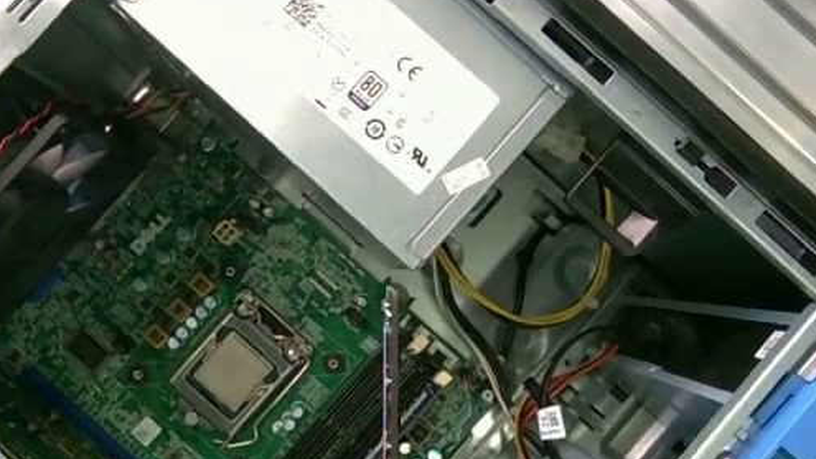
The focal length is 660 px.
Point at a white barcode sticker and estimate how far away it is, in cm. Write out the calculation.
Location: (378, 76)
Edges: (328, 117), (410, 20)
Size in pixels = √((410 - 328)² + (117 - 20)²) = 127 px
Actual size ≈ 4.2 cm
Depth = focal length · actual size / size in pixels = 660 · 4.2 / 127 = 21.8 cm
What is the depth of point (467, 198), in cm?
21.5
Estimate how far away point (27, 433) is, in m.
0.30
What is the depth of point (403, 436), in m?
0.35
